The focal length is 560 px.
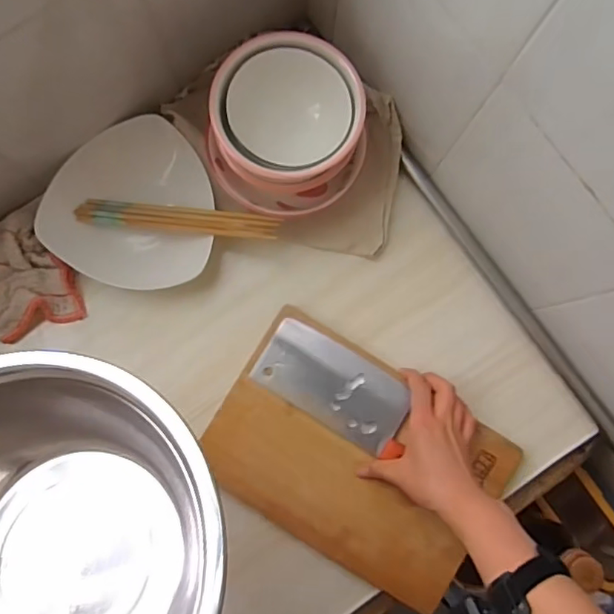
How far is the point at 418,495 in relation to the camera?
0.546 meters

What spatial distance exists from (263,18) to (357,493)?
1.811 feet

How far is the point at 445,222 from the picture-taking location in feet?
2.165

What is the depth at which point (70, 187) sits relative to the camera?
2.051 feet

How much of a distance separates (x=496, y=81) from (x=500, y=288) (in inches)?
10.30

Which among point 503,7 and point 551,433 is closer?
point 503,7

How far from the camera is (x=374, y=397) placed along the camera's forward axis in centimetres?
61.9

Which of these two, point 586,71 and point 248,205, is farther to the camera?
point 248,205

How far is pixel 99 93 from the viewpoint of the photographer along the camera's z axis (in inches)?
24.15

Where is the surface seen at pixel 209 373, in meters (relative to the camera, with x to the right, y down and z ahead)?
(-0.112, 0.076, 0.647)

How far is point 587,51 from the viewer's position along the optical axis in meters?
0.360

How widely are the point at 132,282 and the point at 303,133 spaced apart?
0.258 meters

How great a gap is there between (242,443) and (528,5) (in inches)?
18.72

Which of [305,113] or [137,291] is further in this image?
[137,291]

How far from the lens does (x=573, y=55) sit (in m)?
0.372

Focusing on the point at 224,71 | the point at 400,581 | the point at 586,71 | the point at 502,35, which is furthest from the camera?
the point at 400,581

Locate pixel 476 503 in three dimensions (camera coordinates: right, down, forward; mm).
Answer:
(153, 177, 508)

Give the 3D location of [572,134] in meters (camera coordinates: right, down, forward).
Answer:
(0.199, -0.129, 0.421)

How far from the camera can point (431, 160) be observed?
642 millimetres

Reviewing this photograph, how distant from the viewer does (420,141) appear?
63.7 cm

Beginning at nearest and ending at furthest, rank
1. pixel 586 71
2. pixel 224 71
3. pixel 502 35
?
1. pixel 586 71
2. pixel 502 35
3. pixel 224 71

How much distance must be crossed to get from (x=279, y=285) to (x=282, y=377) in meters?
0.109

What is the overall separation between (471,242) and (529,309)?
102mm
